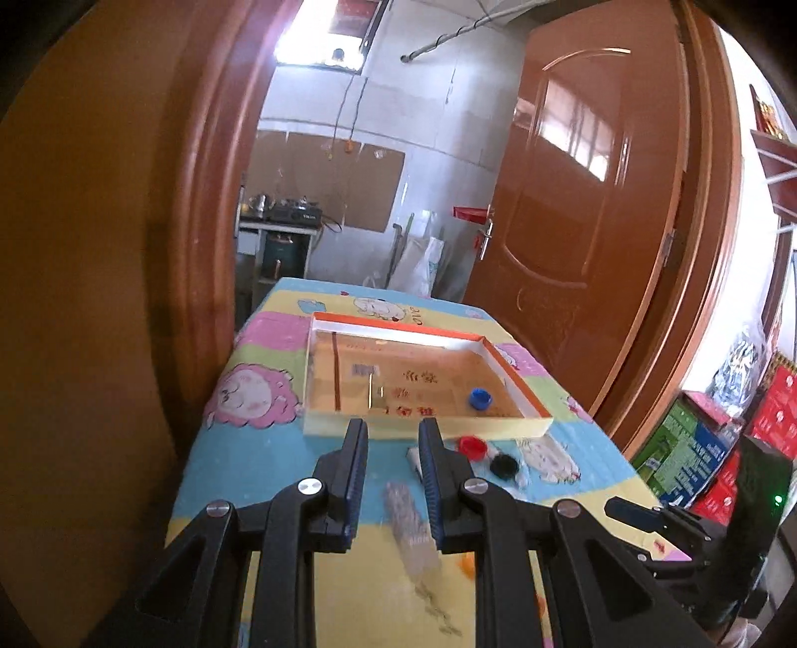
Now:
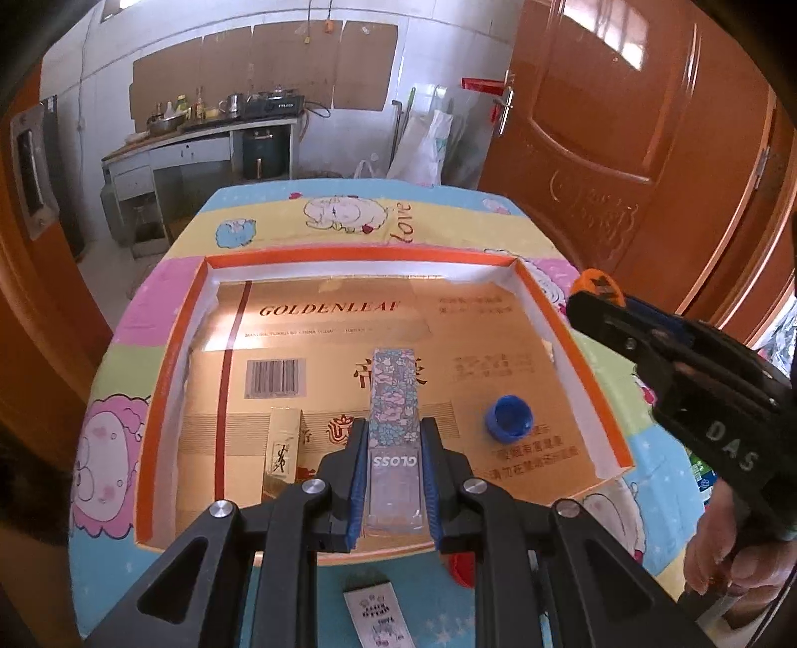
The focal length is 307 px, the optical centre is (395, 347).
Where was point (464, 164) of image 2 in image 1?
[449, 286]
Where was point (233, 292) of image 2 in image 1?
[326, 336]
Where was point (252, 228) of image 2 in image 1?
[323, 306]
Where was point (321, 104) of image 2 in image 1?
[334, 220]
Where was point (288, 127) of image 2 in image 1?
[307, 237]
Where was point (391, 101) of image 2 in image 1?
[393, 224]
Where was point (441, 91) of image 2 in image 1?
[435, 218]
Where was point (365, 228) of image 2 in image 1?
[393, 318]
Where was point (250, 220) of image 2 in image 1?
[319, 301]
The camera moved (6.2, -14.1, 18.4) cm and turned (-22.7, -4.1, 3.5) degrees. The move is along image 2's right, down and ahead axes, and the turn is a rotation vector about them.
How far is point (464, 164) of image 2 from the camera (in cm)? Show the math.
Match in image 1: (449, 286)
Lens distortion: too large to triangulate
Depth ~ 140.3 cm
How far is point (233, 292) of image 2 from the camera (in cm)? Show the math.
Match in image 1: (326, 336)
Lens distortion: too large to triangulate
Depth ~ 23.8 cm
